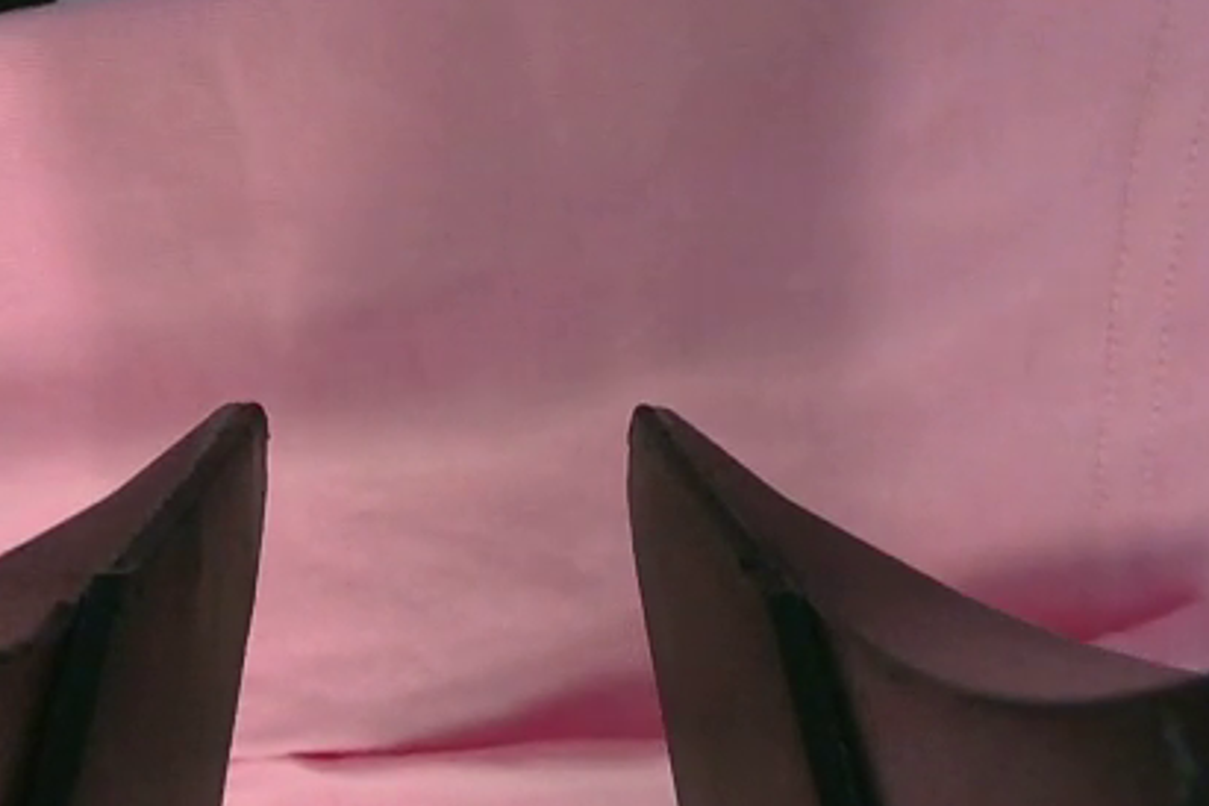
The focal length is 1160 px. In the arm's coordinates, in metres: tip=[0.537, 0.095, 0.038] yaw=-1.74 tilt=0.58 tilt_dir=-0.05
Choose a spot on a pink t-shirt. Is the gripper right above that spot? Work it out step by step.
Pink t-shirt: at (445, 239)
Where the gripper would land: (455, 371)
Error right in the picture ≈ -0.001 m
Error up in the picture ≈ 0.020 m
Picture right, in the arm's axes = (cos(yaw), sin(yaw)) = (cos(-1.74), sin(-1.74)) = (-0.168, -0.986)
Picture up, in the arm's axes = (-sin(yaw), cos(yaw)) = (0.986, -0.168)
Move = error right * picture right + error up * picture up = -0.001 * (-0.168, -0.986) + 0.020 * (0.986, -0.168) = (0.020, -0.002) m
Target = tip + move = (0.537, 0.095) + (0.020, -0.002) = (0.557, 0.093) m
Length of the move = sqrt(0.020^2 + (-0.002)^2) = 0.02010 m
Lined up (within 0.02 m)? 0.02010 >= 0.02, so no
